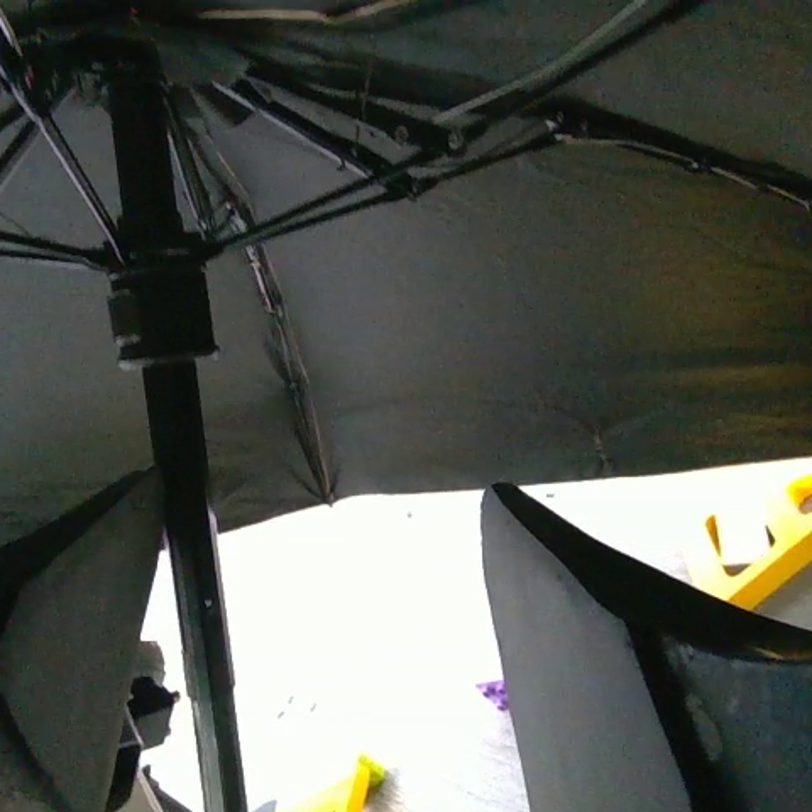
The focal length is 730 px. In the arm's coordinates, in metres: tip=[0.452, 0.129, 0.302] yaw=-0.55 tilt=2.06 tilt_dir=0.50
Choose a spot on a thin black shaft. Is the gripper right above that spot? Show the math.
Thin black shaft: pixel (153, 227)
Spot straight below the gripper: (318, 491)
Offset right in the image ~ 0.014 m (measured in the arm's xy plane; from this camera angle, the point appears left of the landing spot)
Offset up in the image ~ -0.003 m
Image right, in the arm's axes = (cos(yaw), sin(yaw)) = (cos(-0.55), sin(-0.55)) = (0.853, -0.523)
Image up, in the arm's axes = (-sin(yaw), cos(yaw)) = (0.523, 0.853)
Move = offset right * image right + offset up * image up = 0.014 * (0.853, -0.523) + (-0.003) * (0.523, 0.853) = (0.010, -0.010) m
Target = tip + move = (0.452, 0.129) + (0.010, -0.010) = (0.462, 0.119) m
Distance to move = sqrt(0.010**2 + (-0.010)**2) = 0.014 m
Lined up (within 0.02 m)? 0.014 < 0.02, so yes
